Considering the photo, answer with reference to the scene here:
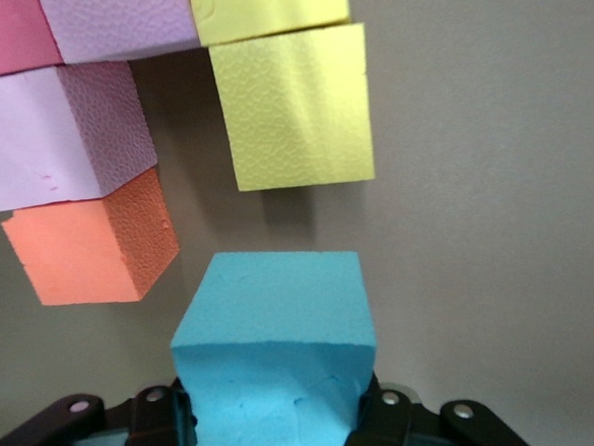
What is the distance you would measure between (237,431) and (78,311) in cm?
22.6

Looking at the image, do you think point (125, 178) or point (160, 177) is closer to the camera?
point (125, 178)

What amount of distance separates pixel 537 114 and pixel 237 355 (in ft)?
0.629

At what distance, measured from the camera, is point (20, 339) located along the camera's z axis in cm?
32.4

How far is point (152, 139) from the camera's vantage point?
237mm

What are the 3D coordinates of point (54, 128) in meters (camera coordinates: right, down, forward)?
(-0.108, -0.042, 0.178)

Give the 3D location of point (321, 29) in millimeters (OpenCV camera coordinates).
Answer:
(9, -70, 143)

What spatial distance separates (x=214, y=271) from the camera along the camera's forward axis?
5.94 inches

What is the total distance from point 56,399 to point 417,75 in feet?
1.280

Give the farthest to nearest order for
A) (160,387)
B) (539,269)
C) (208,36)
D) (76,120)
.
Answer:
(539,269)
(76,120)
(208,36)
(160,387)

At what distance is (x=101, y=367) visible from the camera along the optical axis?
12.80 inches

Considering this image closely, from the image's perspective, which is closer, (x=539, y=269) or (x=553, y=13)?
(x=553, y=13)

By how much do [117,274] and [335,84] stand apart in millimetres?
149

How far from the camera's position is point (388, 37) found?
19.7 cm

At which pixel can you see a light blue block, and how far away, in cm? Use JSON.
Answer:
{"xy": [274, 353], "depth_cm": 12.1}

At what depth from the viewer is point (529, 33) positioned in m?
0.187

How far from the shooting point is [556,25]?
18.4 cm

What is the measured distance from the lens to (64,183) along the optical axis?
18.9cm
